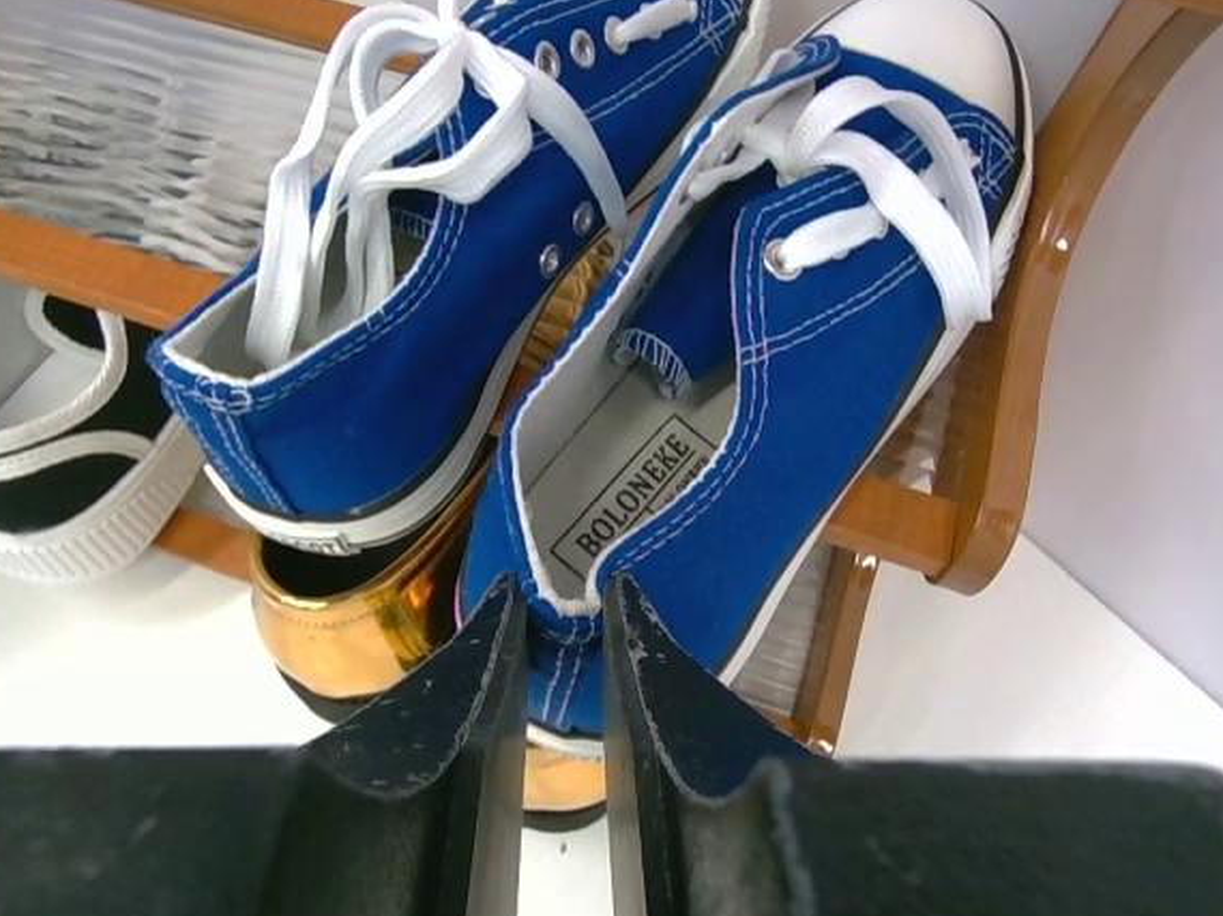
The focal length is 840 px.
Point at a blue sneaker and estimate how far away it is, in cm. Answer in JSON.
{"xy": [820, 252], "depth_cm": 18.6}
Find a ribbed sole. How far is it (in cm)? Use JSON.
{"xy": [97, 543], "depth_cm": 32.6}
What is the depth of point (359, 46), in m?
0.183
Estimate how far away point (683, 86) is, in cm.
23.7
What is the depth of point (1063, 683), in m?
0.361
